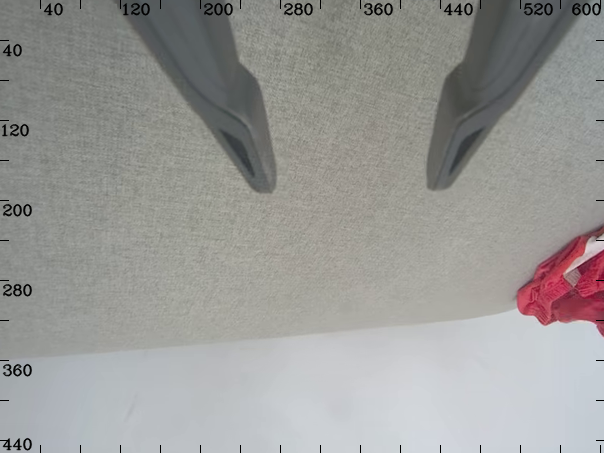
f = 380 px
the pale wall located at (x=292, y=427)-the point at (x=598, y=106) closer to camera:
The point at (x=598, y=106).
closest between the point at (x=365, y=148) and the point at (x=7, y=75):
The point at (x=7, y=75).
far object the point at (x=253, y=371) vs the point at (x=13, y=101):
The point at (x=253, y=371).
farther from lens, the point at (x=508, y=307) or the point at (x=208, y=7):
The point at (x=508, y=307).
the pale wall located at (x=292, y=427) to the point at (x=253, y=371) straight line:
8.9 centimetres.
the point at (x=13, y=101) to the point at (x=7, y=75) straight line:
1.1 centimetres.
